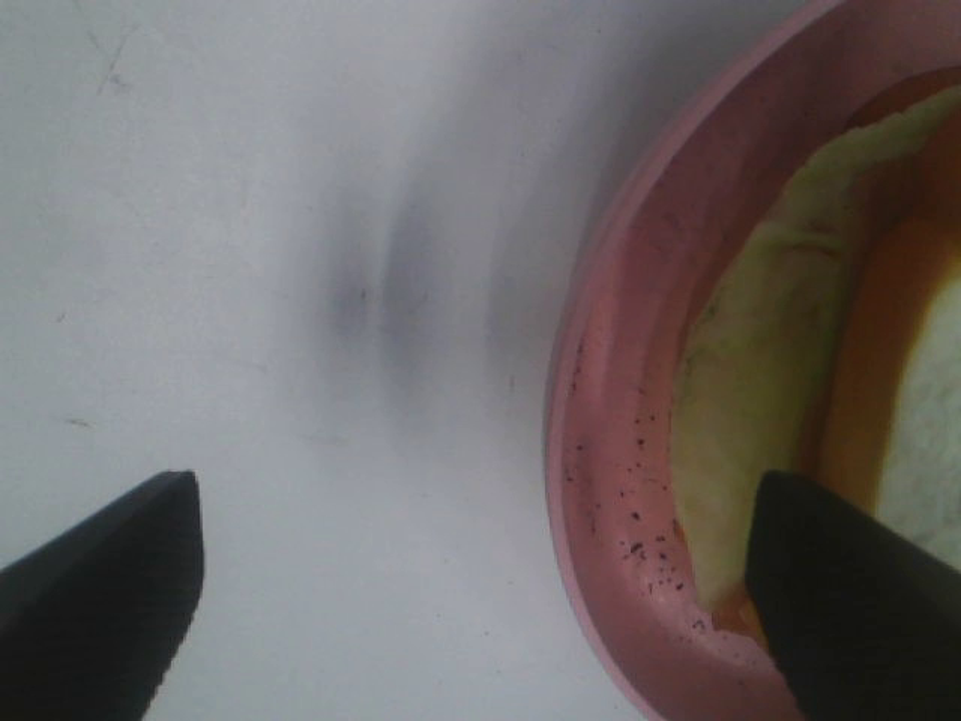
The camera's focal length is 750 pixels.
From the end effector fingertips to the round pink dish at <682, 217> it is 9.4 cm.
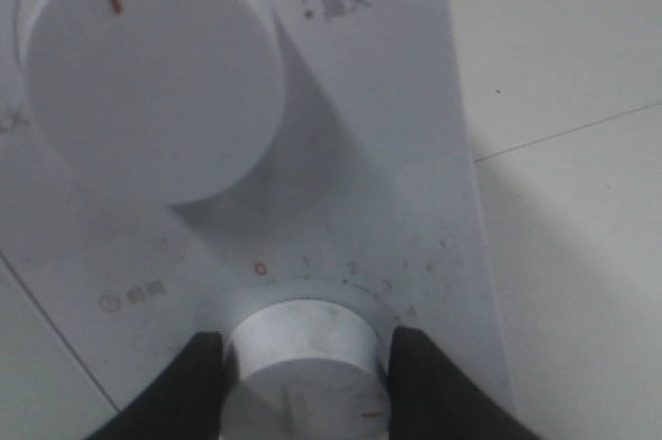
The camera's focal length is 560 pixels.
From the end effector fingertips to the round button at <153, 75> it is 7.0 cm.
